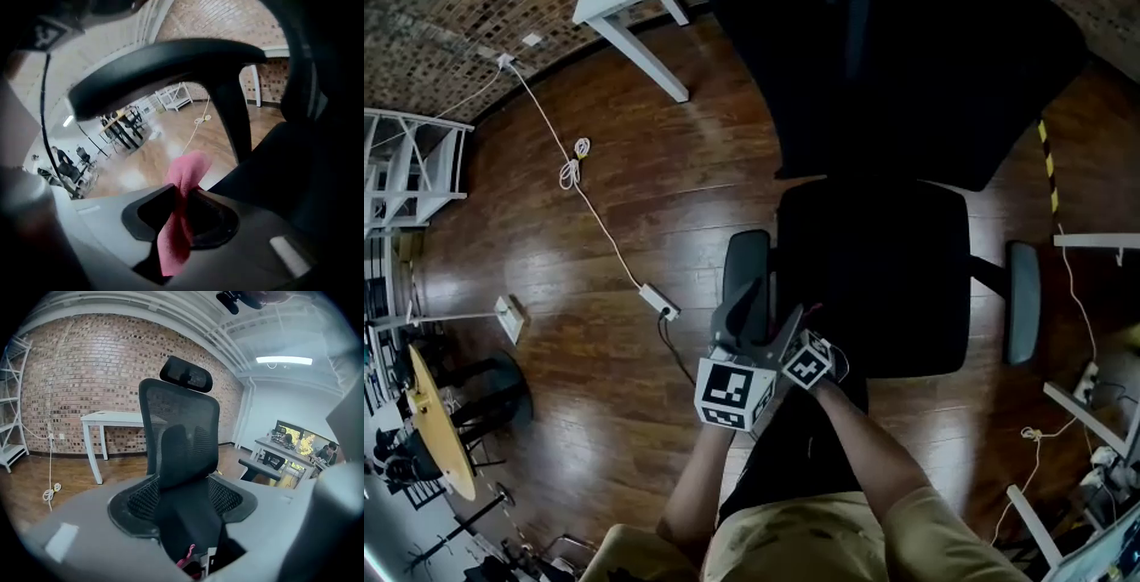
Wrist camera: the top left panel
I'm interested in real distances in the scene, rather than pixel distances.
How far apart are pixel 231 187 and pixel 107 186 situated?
1.915 meters

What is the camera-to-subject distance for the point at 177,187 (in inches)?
3.95

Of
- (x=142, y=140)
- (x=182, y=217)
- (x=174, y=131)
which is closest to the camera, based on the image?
(x=182, y=217)

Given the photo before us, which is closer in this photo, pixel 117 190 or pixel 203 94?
pixel 117 190

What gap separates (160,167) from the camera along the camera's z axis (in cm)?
100.2

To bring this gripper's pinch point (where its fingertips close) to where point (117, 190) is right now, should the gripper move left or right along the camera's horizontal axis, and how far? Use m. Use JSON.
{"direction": "left", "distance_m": 0.978}

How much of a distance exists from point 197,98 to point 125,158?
2.308 meters

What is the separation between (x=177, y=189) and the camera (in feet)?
0.328

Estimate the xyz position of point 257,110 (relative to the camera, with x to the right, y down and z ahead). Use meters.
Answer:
(1.055, -0.463, 0.927)

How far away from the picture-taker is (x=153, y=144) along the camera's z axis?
1.496 meters

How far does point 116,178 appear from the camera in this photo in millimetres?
1218

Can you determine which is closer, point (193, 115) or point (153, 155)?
point (153, 155)

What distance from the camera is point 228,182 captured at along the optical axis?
120 millimetres

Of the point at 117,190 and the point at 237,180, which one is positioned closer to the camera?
the point at 237,180

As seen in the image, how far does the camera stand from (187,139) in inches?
46.45

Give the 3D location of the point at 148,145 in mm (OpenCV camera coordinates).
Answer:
(-632, 53, 1534)

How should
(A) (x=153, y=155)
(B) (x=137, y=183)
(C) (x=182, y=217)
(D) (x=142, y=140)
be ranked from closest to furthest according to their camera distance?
(C) (x=182, y=217)
(B) (x=137, y=183)
(A) (x=153, y=155)
(D) (x=142, y=140)

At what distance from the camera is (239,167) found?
13.0 cm

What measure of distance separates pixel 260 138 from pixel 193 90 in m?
2.042

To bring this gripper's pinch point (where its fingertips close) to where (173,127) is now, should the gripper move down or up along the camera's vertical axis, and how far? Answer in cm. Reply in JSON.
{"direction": "up", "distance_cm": 37.2}

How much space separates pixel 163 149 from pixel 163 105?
2328 mm

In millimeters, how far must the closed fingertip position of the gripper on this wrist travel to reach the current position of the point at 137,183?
1130

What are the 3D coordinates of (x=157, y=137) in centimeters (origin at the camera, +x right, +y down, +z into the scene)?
(-49.5, -10.0, 163.2)

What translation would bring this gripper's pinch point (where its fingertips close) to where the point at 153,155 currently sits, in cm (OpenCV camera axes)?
(-43.2, 14.3, 113.0)

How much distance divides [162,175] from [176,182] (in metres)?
0.874

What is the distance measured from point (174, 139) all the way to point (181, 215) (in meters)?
1.226

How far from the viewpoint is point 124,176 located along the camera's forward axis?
117.0cm
